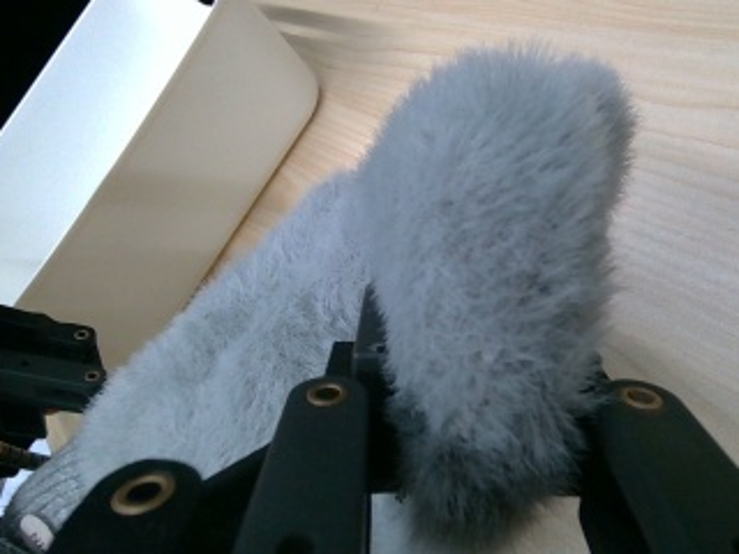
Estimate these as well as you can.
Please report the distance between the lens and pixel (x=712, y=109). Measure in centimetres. 19.6
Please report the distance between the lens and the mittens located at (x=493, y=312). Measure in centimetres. 7.0
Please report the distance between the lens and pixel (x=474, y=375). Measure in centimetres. 7.0
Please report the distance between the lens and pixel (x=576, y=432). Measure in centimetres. 6.8
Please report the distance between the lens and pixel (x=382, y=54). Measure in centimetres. 33.3
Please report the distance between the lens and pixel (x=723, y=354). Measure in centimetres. 16.4
